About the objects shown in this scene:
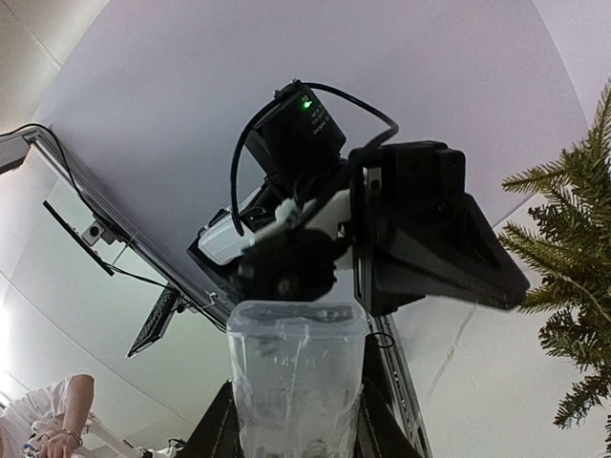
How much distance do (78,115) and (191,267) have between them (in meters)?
0.450

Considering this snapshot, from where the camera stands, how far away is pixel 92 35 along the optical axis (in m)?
0.512

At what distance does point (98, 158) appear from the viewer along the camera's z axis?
0.636m

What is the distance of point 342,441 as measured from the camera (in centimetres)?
7.3

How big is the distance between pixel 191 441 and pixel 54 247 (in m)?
1.503

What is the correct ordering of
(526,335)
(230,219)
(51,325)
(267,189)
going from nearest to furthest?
(267,189), (230,219), (526,335), (51,325)

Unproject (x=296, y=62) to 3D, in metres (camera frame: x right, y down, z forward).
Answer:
(-0.005, -0.314, 0.562)

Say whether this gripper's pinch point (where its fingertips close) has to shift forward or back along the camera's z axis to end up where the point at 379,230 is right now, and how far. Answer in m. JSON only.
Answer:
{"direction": "forward", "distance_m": 0.070}

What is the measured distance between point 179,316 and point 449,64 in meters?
1.302

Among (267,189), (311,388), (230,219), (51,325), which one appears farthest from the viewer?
(51,325)

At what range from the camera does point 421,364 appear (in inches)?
23.48

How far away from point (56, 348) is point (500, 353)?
2.035 m

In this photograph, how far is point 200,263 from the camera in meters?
0.503

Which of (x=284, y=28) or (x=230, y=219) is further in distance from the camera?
(x=284, y=28)

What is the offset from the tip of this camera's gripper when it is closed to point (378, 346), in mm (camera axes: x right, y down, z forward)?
(185, 219, 619)

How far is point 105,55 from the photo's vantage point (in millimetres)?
535

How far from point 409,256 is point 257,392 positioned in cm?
10.5

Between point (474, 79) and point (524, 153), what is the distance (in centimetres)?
22.1

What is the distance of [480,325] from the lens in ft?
1.823

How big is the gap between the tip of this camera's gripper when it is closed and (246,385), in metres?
0.027

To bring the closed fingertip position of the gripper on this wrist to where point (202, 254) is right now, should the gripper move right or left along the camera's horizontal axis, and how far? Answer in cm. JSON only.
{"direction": "left", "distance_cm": 14.5}

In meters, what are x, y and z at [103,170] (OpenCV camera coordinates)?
(-0.444, -0.135, 0.649)

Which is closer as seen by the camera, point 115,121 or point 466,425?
point 466,425

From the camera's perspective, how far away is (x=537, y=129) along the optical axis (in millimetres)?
602

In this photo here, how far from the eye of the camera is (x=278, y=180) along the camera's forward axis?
26.3cm

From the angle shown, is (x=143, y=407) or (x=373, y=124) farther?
(x=143, y=407)

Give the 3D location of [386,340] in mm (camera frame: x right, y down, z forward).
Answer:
(201, 254, 711)
